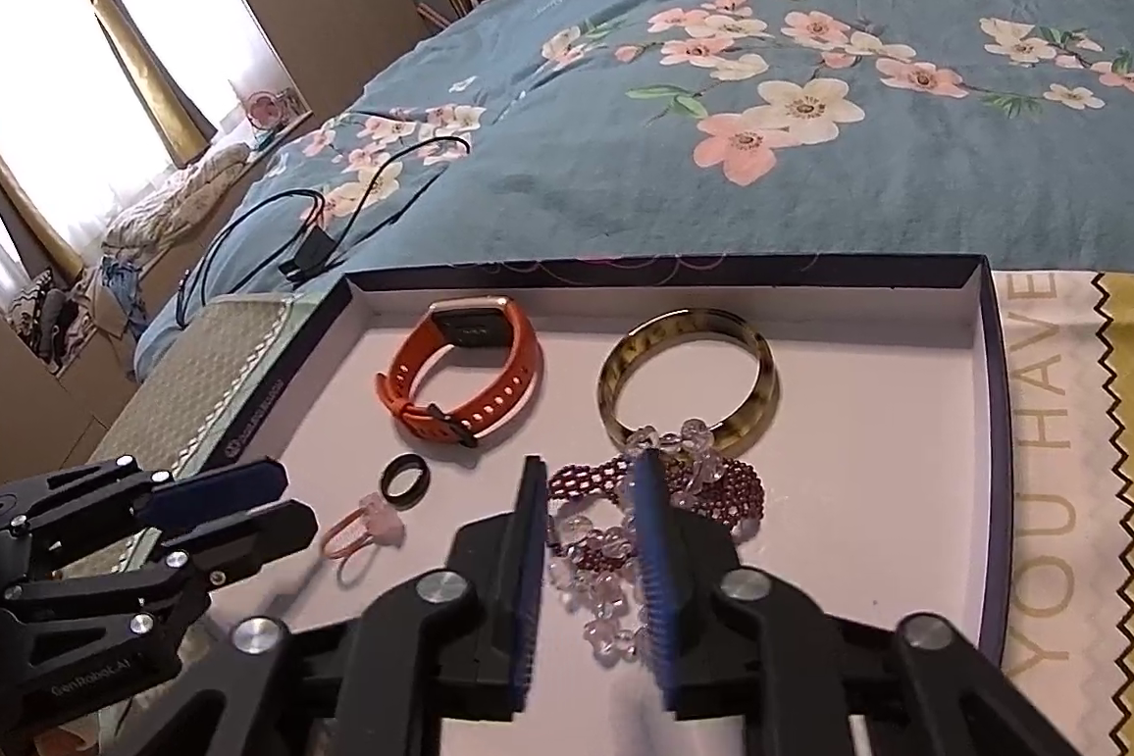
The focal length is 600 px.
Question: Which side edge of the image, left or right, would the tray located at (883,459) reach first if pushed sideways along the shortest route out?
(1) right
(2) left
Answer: (1) right

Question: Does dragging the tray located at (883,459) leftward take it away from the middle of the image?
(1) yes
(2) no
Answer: (2) no

